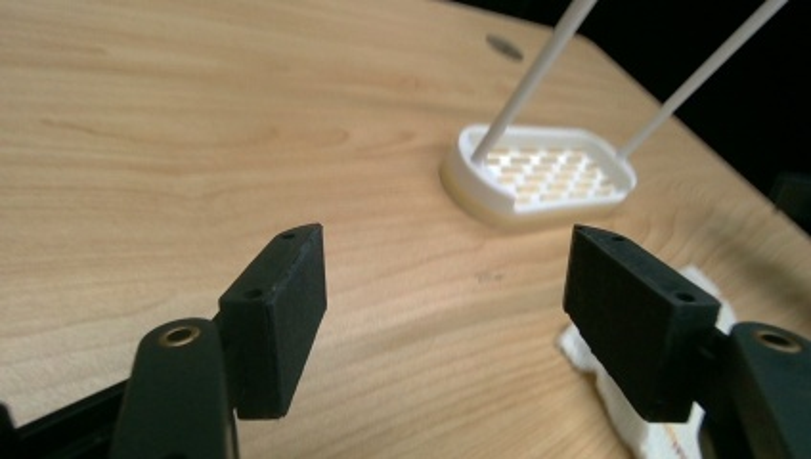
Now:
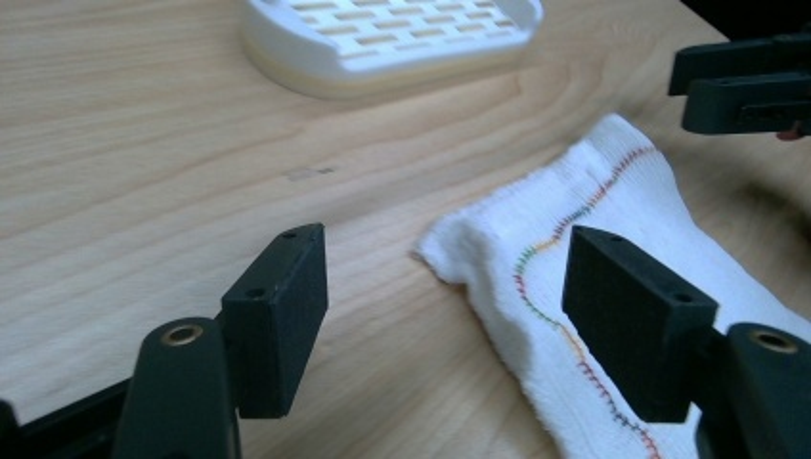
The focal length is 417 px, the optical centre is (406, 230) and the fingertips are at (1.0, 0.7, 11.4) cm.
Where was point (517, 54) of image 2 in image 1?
[614, 208]
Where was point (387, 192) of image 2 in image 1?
[535, 298]
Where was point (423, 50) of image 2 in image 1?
[557, 201]
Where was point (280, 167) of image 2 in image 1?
[472, 269]
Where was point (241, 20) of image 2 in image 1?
[443, 162]
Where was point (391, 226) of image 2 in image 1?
[539, 322]
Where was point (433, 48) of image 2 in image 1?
[563, 200]
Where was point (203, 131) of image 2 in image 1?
[426, 238]
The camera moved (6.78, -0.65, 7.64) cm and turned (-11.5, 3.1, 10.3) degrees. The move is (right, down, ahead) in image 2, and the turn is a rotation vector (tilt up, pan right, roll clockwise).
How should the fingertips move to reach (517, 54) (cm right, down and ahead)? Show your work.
Same point in image 1: (614, 208)
Lens distortion: small
Without the rotation = (614, 208) rotated by (11.5, -3.1, -10.3) degrees = (579, 88)
Disparity in x = 579 - 517 = 62 px
Pixels from centre = 579 - 406 = 173 px
Depth = (focal length × move right - pixels from centre × move ahead) / disparity = (417 × 6.78 - 173 × 7.64) / 62 = (2827.26 - 1321.72) / 62 = 1505.54 / 62 = 24.3 cm
Right of the camera = (x - centre x) × depth / focal length = (517 - 406) × 24.3 / 417 = 6.5 cm
Down from the camera = (y - centre y) × depth / focal length = (54 - 230) × 24.3 / 417 = -10.3 cm
Offset = (right, down, depth) - fingertips = (6.5, -10.3, 24.3) - (1.0, 0.7, 11.4) = (5.5, -11.0, 12.9) cm
Is that point where the fingertips would close? no
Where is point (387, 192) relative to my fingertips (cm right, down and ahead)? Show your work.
Same point in image 1: (535, 298)
Lens distortion: small
Without the rotation = (535, 298) rotated by (11.5, -3.1, -10.3) degrees = (512, 192)
Disparity in x = 512 - 387 = 125 px
Pixels from centre = 512 - 406 = 106 px
Depth = (focal length × move right - pixels from centre × move ahead) / disparity = (417 × 6.78 - 106 × 7.64) / 125 = (2827.26 - 809.84) / 125 = 2017.42 / 125 = 16.1 cm
Right of the camera = (x - centre x) × depth / focal length = (387 - 406) × 16.1 / 417 = -0.7 cm
Down from the camera = (y - centre y) × depth / focal length = (192 - 230) × 16.1 / 417 = -1.5 cm
Offset = (right, down, depth) - fingertips = (-0.7, -1.5, 16.1) - (1.0, 0.7, 11.4) = (-1.7, -2.2, 4.7) cm
Is that point where the fingertips would close? no
